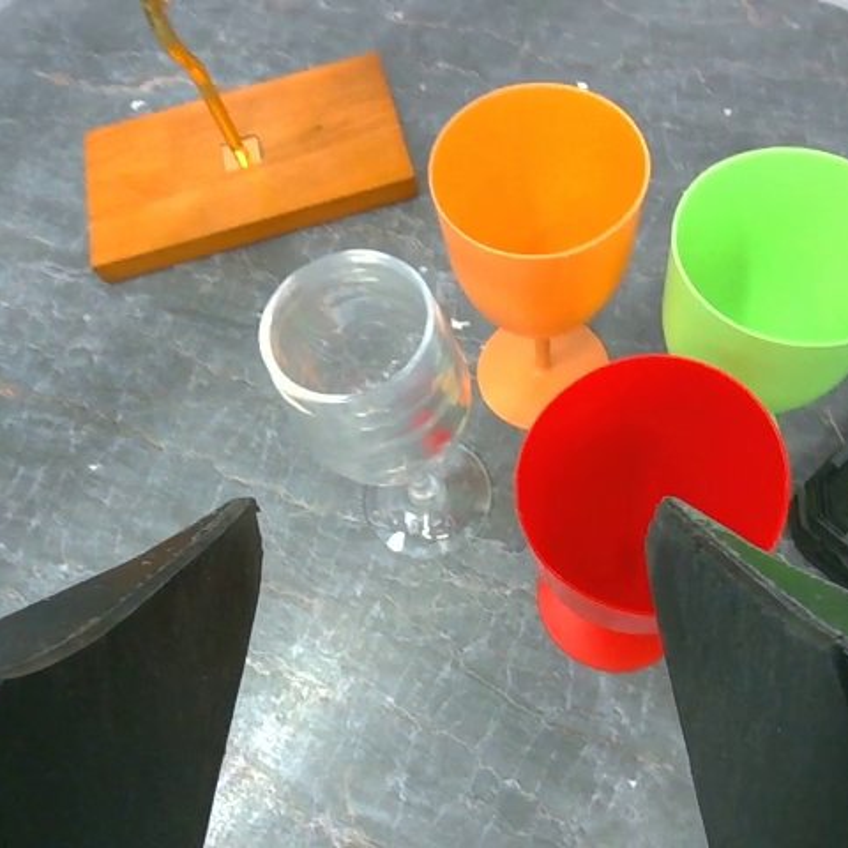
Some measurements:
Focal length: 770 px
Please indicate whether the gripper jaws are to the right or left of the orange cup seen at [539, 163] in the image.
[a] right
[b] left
b
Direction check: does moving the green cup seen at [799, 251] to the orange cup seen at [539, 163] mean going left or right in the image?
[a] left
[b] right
a
